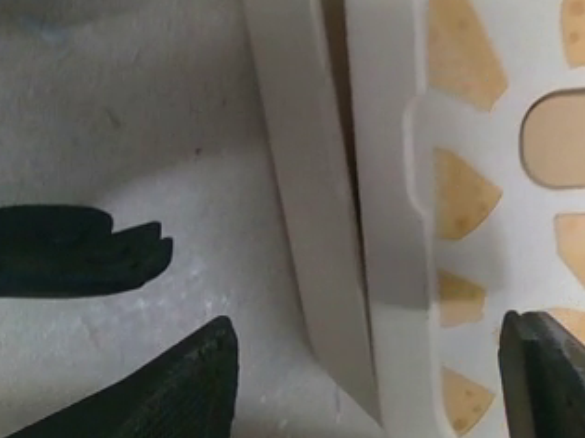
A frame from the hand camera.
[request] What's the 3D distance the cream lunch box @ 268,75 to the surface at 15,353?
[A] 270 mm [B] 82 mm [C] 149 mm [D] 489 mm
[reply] B
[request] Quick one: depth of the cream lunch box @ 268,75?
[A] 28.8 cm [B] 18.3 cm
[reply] B
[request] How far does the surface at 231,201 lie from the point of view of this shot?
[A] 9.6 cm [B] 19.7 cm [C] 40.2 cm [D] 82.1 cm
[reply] B
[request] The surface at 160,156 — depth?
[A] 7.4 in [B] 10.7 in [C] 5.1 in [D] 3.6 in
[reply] A
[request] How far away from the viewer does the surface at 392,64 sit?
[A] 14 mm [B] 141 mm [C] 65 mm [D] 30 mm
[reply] B
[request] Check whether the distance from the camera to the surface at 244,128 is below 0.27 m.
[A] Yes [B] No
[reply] A
